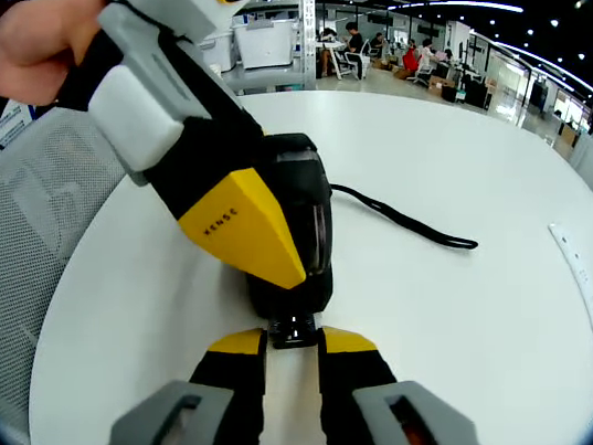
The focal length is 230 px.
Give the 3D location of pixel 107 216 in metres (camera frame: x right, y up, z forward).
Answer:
(-0.216, 0.005, 0.203)

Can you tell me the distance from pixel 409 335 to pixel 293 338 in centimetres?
7.4

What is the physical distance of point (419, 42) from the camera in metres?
3.560

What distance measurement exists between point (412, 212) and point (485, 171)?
186 millimetres

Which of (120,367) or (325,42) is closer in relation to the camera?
(120,367)

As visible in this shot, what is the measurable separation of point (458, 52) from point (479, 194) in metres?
5.400

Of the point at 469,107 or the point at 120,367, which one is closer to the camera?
the point at 120,367

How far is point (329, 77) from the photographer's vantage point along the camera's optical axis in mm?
3583

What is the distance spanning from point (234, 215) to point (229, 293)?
9.9 centimetres

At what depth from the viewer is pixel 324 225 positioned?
10.0 cm

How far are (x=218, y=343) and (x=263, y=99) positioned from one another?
1.543 ft

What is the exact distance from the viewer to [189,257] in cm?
16.6

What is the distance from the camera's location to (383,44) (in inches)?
156.83

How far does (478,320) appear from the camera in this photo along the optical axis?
117 millimetres

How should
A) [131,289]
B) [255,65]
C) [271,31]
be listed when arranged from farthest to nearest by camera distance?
1. [255,65]
2. [271,31]
3. [131,289]

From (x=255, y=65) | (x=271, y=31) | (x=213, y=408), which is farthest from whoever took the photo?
(x=255, y=65)

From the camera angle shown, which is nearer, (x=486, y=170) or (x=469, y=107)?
(x=486, y=170)

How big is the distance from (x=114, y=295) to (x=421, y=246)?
0.250 m

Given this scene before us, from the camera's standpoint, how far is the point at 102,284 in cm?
14.4

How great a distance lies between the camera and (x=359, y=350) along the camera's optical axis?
3.21 inches

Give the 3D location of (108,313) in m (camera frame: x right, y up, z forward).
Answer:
(-0.145, -0.071, 0.127)

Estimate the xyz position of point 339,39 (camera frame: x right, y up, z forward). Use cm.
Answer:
(86.8, 366.2, 355.3)

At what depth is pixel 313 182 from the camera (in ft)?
0.330
